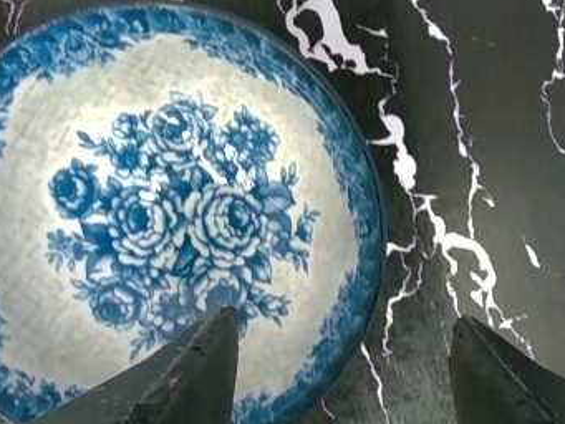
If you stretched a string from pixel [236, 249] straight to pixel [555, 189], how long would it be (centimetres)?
12.8
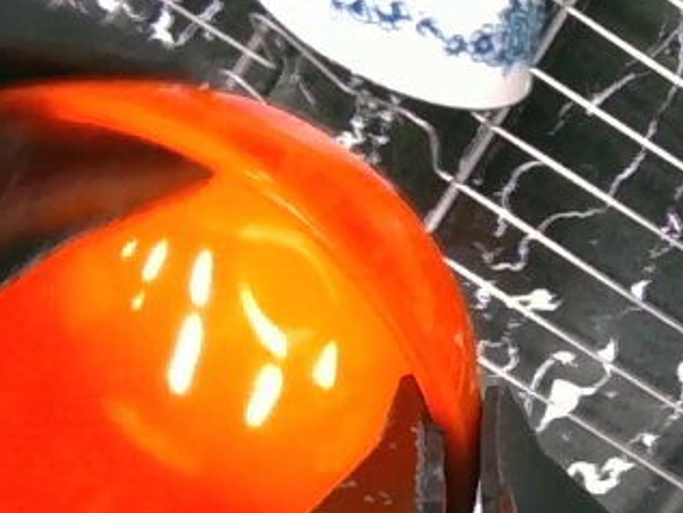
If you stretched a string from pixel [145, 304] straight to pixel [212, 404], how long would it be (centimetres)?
2.4
